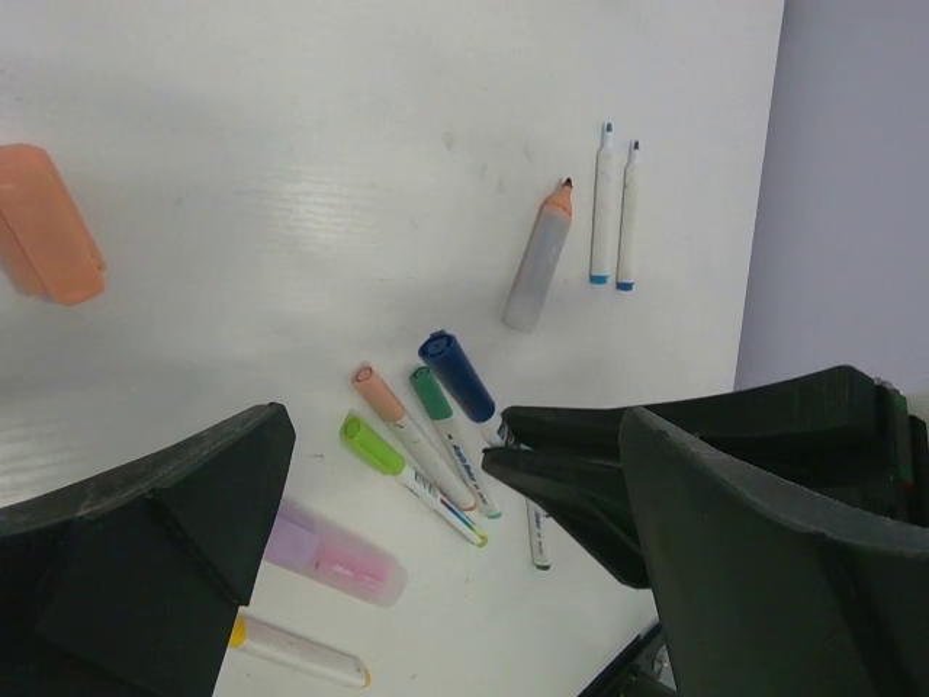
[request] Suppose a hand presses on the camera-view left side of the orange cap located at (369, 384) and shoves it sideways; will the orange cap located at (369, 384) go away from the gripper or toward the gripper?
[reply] toward the gripper
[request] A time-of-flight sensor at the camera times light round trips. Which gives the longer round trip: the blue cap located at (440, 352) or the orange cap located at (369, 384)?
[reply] the orange cap
